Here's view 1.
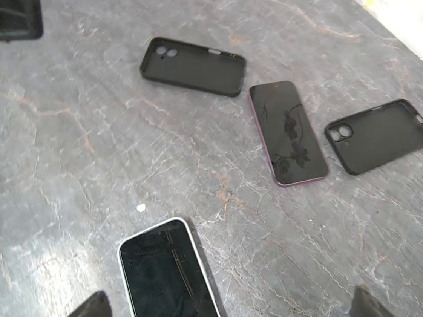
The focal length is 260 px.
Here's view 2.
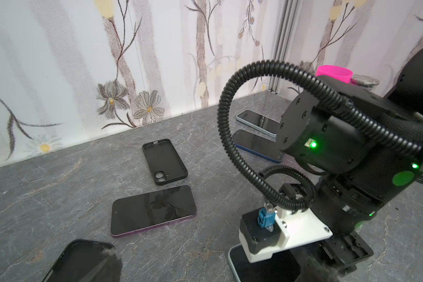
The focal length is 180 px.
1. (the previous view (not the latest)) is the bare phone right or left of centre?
right
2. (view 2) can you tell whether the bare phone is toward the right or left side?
left
